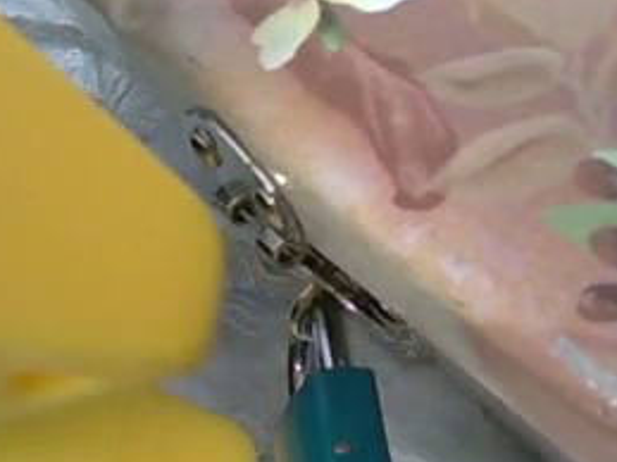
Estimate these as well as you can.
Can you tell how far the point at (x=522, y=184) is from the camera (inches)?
approximately 4.0 inches
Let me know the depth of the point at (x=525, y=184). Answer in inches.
approximately 4.0 inches
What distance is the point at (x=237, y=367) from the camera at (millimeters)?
approximately 194 millimeters
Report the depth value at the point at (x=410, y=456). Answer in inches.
approximately 6.2 inches
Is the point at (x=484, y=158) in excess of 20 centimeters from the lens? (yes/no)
no
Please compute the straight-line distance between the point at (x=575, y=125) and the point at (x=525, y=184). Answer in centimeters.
approximately 0.9 centimeters
